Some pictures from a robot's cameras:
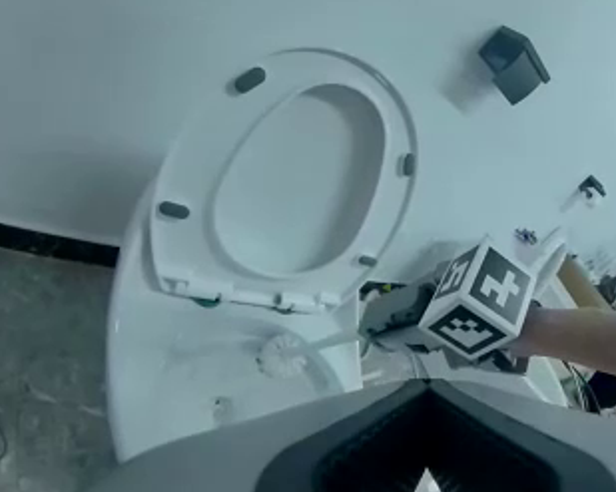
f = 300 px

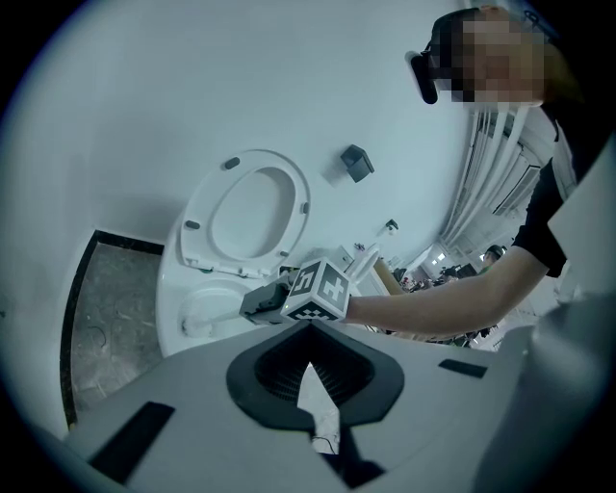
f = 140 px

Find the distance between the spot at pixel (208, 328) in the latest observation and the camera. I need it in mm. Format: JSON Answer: {"value_mm": 504}
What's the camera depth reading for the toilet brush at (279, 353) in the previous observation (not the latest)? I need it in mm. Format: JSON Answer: {"value_mm": 601}
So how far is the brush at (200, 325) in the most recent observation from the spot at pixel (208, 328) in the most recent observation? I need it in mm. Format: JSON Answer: {"value_mm": 76}
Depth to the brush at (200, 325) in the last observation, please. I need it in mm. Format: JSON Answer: {"value_mm": 445}
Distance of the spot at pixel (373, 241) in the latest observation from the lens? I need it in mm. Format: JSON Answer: {"value_mm": 1773}
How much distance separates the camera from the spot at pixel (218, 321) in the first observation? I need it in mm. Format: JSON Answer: {"value_mm": 530}
